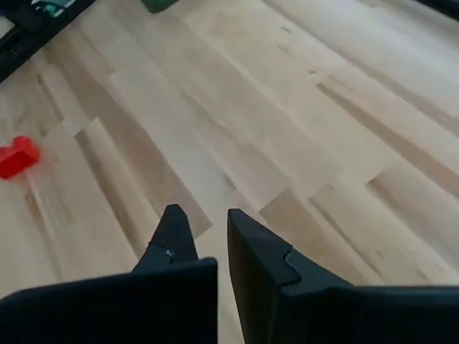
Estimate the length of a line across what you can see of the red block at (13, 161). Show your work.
Real size ≈ 3.9 cm
Opposite edges: (4, 147), (20, 171)
Size in pixels = √((20 - 4)² + (171 - 147)²) = 29 px
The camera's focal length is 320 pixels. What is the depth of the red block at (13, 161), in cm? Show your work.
Distance = focal length × real size / size in pixels = 320 × 3.9 / 29 = 43.0 cm
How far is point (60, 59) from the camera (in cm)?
52.6
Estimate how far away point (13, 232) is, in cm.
42.3
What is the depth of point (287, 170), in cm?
32.6
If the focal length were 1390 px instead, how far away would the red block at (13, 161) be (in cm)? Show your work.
Distance = focal length × real size / size in pixels = 1390 × 3.9 / 29 = 186.9 cm
